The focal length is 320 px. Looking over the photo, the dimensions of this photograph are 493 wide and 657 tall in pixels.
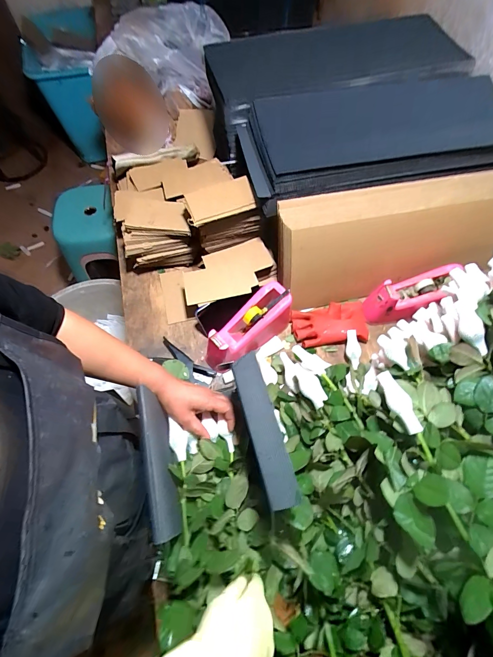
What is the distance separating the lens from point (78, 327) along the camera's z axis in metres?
0.473

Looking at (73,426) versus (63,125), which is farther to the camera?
(63,125)

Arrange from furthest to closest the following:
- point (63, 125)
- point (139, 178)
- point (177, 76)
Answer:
point (63, 125) > point (177, 76) > point (139, 178)

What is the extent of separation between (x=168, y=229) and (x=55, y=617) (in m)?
0.631

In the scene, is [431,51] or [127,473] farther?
[431,51]

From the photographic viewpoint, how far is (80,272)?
4.592 ft

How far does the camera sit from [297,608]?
50.7 cm

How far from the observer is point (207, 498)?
21.24 inches

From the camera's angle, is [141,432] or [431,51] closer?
[141,432]

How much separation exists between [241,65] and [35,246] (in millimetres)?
1721

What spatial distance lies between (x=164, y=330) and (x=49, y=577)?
1.755 feet

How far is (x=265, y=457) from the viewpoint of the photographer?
1.432ft

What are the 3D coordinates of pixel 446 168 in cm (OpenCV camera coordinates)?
(40.4, -32.3, 64.6)

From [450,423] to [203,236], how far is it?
0.568 m

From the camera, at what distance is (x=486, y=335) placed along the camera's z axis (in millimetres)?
440

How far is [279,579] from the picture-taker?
525 millimetres

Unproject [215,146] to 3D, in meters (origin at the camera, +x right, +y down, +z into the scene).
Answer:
(-0.100, -0.595, 1.043)

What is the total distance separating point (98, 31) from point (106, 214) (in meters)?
1.308

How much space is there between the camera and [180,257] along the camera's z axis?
76.5 centimetres

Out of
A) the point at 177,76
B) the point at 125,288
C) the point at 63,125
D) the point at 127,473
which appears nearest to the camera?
the point at 127,473

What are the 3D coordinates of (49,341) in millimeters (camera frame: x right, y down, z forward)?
(-200, 13, 324)

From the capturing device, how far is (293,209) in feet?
2.047

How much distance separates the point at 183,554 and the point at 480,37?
116.9 cm
